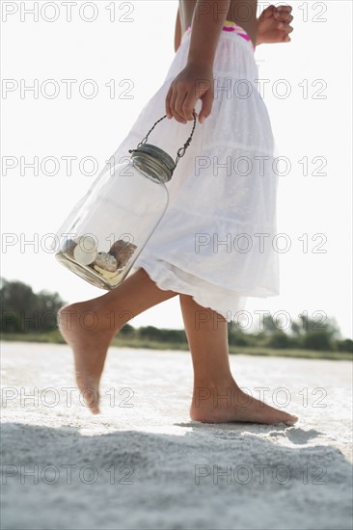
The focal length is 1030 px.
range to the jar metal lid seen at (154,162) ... 1.8 m
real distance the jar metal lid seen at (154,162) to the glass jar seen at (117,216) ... 0.2 m
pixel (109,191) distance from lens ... 2.0 m
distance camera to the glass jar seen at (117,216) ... 2.0 m
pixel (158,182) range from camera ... 1.9 m
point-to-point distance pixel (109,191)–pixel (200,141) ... 0.2 m
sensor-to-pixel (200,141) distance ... 2.0 m
